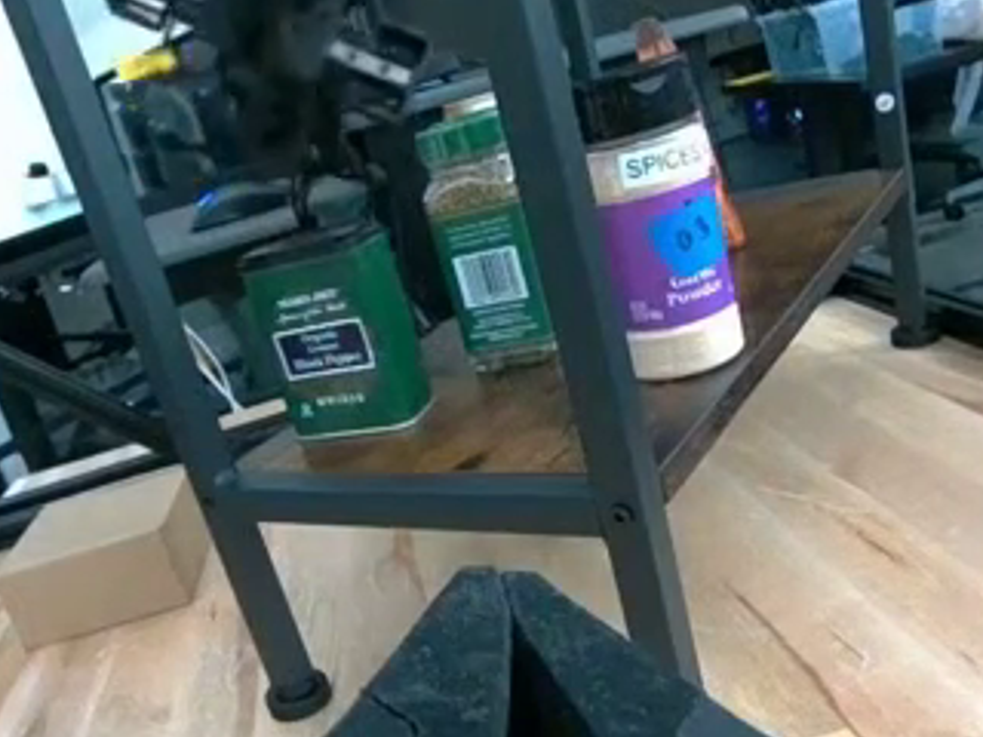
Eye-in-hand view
Query: Along the gripper's pointing direction, would the purple-white label seen at (668, 250) lie beyond a 100 millimeters advance?
Result: yes
Query: distance from fingertips to the green tin seen at (336, 330)? Reply in plain English.
Result: About 317 millimeters from the green tin seen at (336, 330).
Query: Which side of the fingers is the purple-white label seen at (668, 250) on, and how far over? Reply in plain English.
Result: Approximately 80 millimeters right.
Query: How far forward is the green-lidded jar seen at (483, 237), measured from the fingertips along where the gripper points? Reply in plain English.
Result: The green-lidded jar seen at (483, 237): 330 millimeters.
